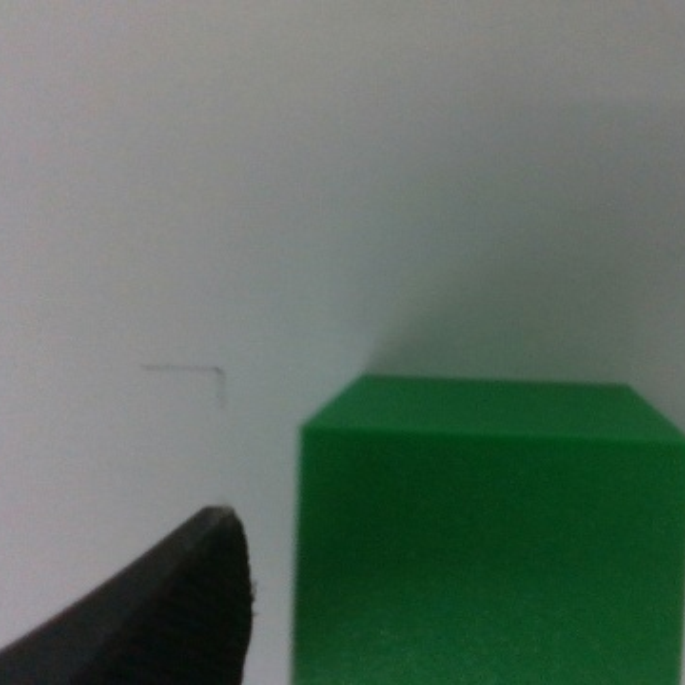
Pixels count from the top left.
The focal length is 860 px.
**In the wrist camera image, what side-to-side and up-down translation aligns the tool tip with the green cube @ <493, 507>?**
left: 0.2 centimeters and up: 1.0 centimeters

